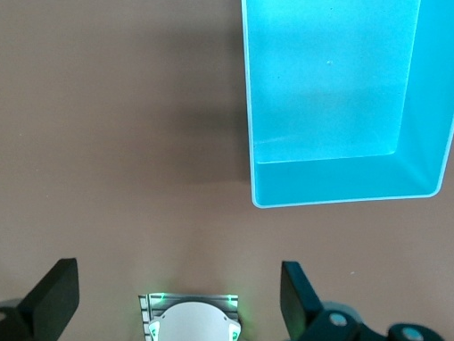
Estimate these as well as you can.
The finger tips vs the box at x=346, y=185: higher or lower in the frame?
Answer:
Lower
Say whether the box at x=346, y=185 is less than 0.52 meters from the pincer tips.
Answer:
Yes
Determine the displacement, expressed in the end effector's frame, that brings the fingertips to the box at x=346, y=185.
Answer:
Right 0.206 meters, then down 0.032 meters, then forward 0.303 meters
